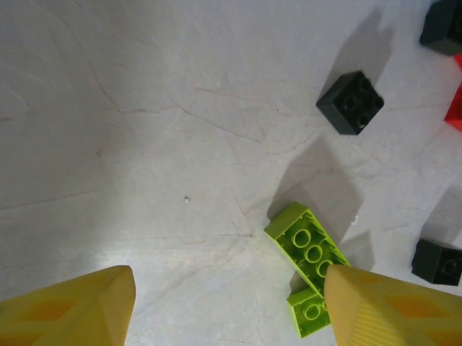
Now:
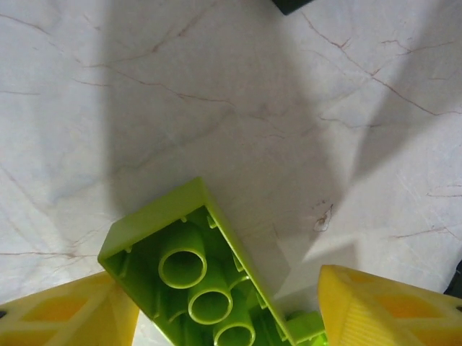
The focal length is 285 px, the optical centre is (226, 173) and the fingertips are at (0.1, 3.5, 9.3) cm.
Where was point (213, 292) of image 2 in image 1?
[314, 246]
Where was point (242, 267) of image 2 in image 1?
[324, 233]
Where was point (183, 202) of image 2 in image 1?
[300, 209]
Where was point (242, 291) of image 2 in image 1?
[325, 244]
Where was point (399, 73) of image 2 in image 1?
[382, 155]
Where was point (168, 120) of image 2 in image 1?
[296, 174]
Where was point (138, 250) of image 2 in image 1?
[285, 230]
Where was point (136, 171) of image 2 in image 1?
[282, 195]
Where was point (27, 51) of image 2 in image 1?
[251, 149]
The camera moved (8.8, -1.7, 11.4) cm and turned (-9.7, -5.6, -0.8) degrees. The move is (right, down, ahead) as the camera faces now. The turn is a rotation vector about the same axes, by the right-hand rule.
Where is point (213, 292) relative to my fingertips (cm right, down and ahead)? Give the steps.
Same point in image 1: (314, 246)
Lens distortion: small
Corrected for the turn = (314, 246) rotated by (9.7, 5.6, 0.8) degrees = (342, 199)
Shift in x = 342 - 213 = 129 px
Pixels from centre = 342 - 226 = 116 px
Depth = (focal length * move right - pixels from centre * move ahead) / shift = (285 * 8.8 - 116 * 11.4) / 129 = (2508 - 1322.4) / 129 = 1185.6 / 129 = 9.2 cm
Right of the camera = (x - centre x) * depth / focal length = (213 - 226) * 9.2 / 285 = -0.4 cm
Down from the camera = (y - centre y) * depth / focal length = (292 - 173) * 9.2 / 285 = 3.8 cm
Offset = (right, down, depth) - fingertips = (-0.4, 3.8, 9.2) - (0.1, 3.5, 9.3) = (-0.5, 0.3, -0.1) cm
Would the fingertips close on that exact spot? yes
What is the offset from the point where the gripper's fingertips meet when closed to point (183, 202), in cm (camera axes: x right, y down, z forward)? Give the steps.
Same point in image 1: (300, 209)
Lens distortion: small
Corrected for the turn = (300, 209) rotated by (9.7, 5.6, 0.8) degrees = (330, 162)
Shift in x = 330 - 183 = 147 px
Pixels from centre = 330 - 226 = 104 px
Depth = (focal length * move right - pixels from centre * move ahead) / shift = (285 * 8.8 - 104 * 11.4) / 147 = (2508 - 1185.6) / 147 = 1322.4 / 147 = 9.0 cm
Right of the camera = (x - centre x) * depth / focal length = (183 - 226) * 9.0 / 285 = -1.4 cm
Down from the camera = (y - centre y) * depth / focal length = (202 - 173) * 9.0 / 285 = 0.9 cm
Offset = (right, down, depth) - fingertips = (-1.4, 0.9, 9.0) - (0.1, 3.5, 9.3) = (-1.5, -2.6, -0.3) cm
Would the fingertips close on that exact spot? no
